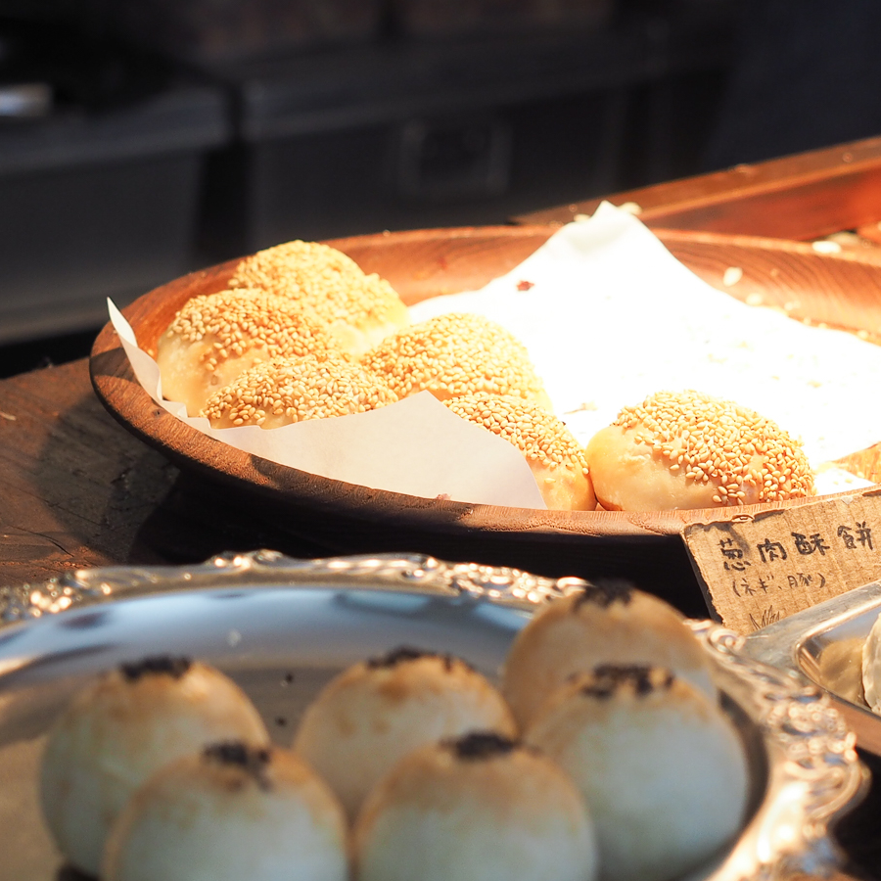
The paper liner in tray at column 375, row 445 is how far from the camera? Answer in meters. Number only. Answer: 0.76
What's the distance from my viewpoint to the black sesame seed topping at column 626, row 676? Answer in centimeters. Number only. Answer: 52
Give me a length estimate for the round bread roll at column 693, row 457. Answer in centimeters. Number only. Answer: 8
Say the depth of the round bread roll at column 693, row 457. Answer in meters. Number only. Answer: 0.77
